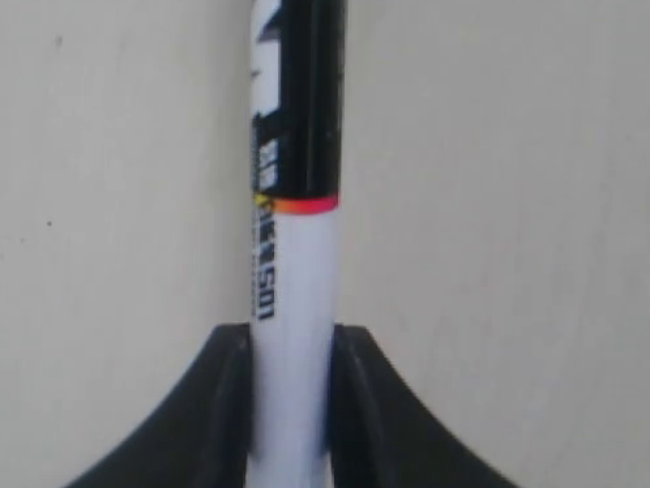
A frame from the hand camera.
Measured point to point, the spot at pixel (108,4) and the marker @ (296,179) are 68 millimetres apart.
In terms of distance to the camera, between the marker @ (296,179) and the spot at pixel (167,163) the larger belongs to the spot at pixel (167,163).
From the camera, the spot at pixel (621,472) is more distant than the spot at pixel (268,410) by 31 millimetres.
